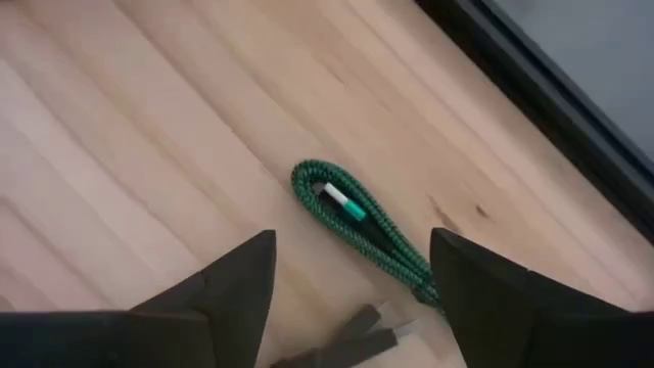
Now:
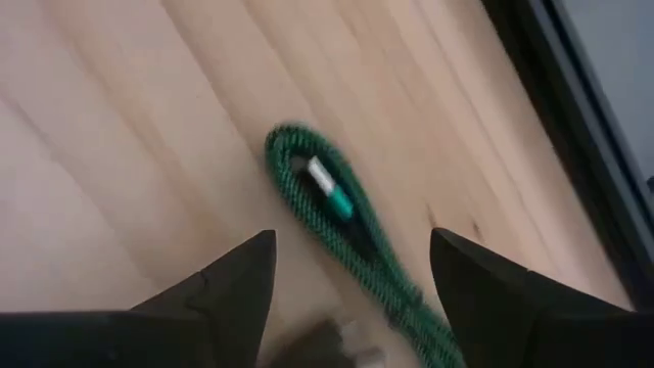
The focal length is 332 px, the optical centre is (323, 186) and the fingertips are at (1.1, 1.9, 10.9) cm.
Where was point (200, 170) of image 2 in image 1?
[249, 207]
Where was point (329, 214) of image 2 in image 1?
[346, 217]
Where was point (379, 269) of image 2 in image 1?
[394, 254]
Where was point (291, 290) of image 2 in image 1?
[330, 282]
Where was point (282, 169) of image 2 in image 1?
[307, 194]
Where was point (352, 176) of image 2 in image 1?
[361, 189]
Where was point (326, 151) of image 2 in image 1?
[339, 176]
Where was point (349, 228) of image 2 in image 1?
[365, 226]
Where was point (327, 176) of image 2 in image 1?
[341, 193]
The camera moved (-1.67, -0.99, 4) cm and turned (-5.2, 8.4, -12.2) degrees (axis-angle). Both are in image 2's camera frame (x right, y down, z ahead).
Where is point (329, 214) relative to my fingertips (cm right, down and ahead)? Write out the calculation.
Match in image 1: (346, 217)
Lens distortion: small
With the camera's turn undone = (346, 217) rotated by (5.2, -8.4, 12.2) degrees = (294, 186)
Parallax in x = 294 - 329 = -35 px
Pixels from centre = 294 - 323 = -29 px
Depth = (focal length * move right - pixels from centre * move ahead) / parallax = (332 * (-1.67) - (-29) * 4) / (-35) = (-554.44 - (-116)) / (-35) = -438.44 / (-35) = 12.5 cm
Right of the camera = (x - centre x) * depth / focal length = (329 - 323) * 12.5 / 332 = 0.2 cm
Down from the camera = (y - centre y) * depth / focal length = (214 - 186) * 12.5 / 332 = 1.1 cm
From the fingertips = (right, down, depth) - fingertips = (0.2, 1.1, 12.5) - (1.1, 1.9, 10.9) = (-0.9, -0.8, 1.6) cm
Between the fingers? no
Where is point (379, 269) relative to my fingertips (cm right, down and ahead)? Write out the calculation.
Match in image 1: (394, 254)
Lens distortion: small
With the camera's turn undone = (394, 254) rotated by (5.2, -8.4, 12.2) degrees = (332, 230)
Parallax in x = 332 - 379 = -47 px
Pixels from centre = 332 - 323 = 9 px
Depth = (focal length * move right - pixels from centre * move ahead) / parallax = (332 * (-1.67) - 9 * 4) / (-47) = (-554.44 - 36) / (-47) = -590.44 / (-47) = 12.6 cm
Right of the camera = (x - centre x) * depth / focal length = (379 - 323) * 12.6 / 332 = 2.1 cm
Down from the camera = (y - centre y) * depth / focal length = (269 - 186) * 12.6 / 332 = 3.1 cm
From the fingertips = (right, down, depth) - fingertips = (2.1, 3.1, 12.6) - (1.1, 1.9, 10.9) = (1.0, 1.2, 1.7) cm
Between the fingers? no
